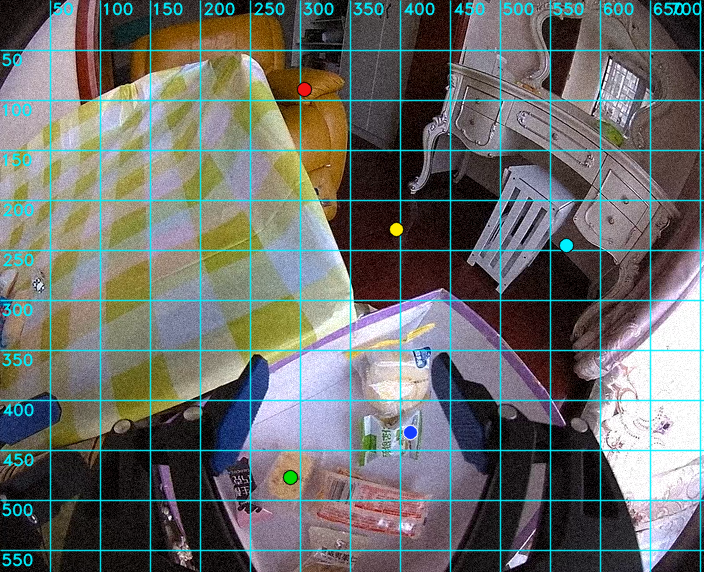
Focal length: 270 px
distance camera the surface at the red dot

roughly 82.8 cm

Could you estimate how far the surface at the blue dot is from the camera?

roughly 25.2 cm

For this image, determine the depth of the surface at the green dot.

roughly 21.7 cm

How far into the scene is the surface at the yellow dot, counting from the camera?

roughly 125.3 cm

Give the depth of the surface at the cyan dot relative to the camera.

roughly 119.1 cm

